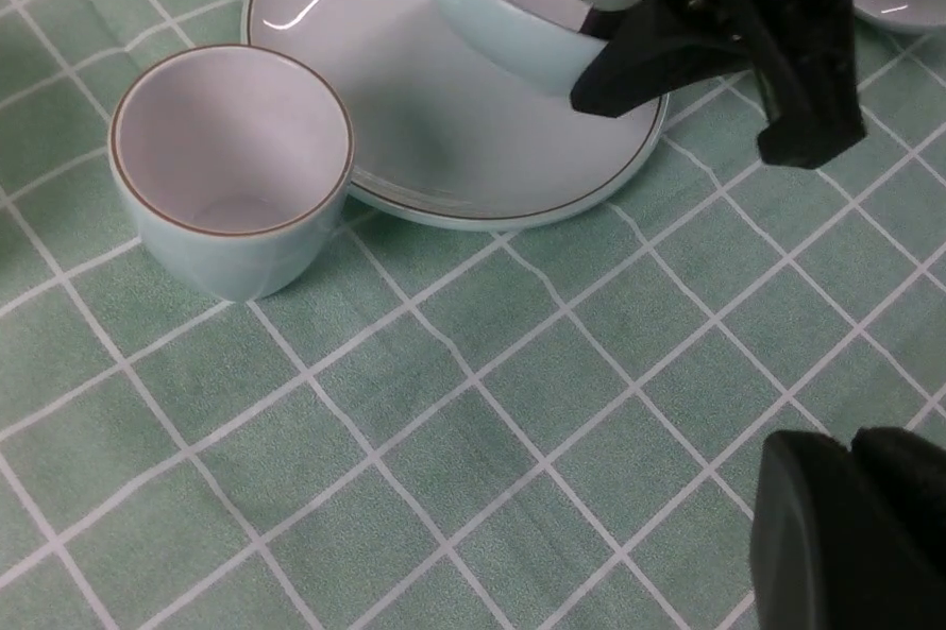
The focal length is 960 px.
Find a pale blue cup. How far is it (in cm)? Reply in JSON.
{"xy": [230, 129], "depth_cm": 34.3}
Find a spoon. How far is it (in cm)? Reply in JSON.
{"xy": [914, 1], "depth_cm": 47.2}
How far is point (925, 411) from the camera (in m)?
0.38
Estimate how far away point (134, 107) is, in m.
0.30
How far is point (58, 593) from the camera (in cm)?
29.2
